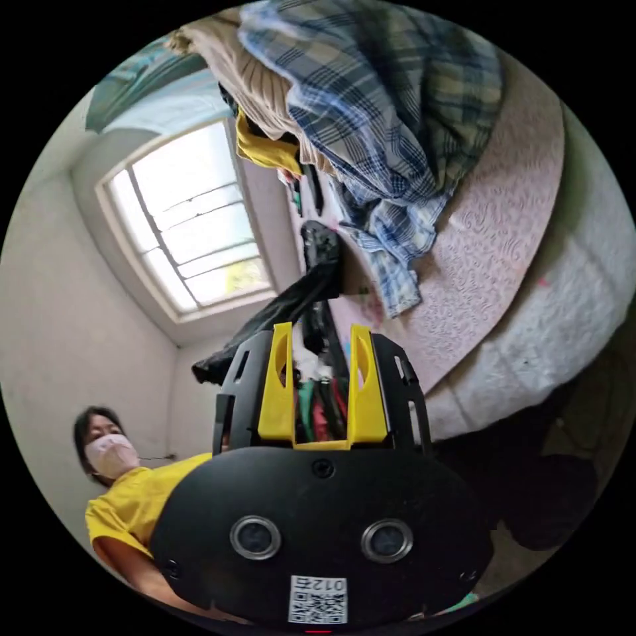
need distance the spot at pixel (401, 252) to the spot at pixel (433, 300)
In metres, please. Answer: 0.078 metres.
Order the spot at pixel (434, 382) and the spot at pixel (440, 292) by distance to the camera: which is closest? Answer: The spot at pixel (440, 292).
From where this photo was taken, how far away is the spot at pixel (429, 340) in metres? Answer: 0.243 metres.
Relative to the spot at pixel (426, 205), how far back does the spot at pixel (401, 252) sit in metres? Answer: 0.066 metres.
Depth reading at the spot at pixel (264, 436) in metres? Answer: 0.058 metres.
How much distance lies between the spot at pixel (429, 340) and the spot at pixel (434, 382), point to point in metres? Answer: 0.065 metres.
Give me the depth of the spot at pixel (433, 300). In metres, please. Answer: 0.221 metres.
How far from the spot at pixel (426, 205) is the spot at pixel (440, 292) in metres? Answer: 0.108 metres.
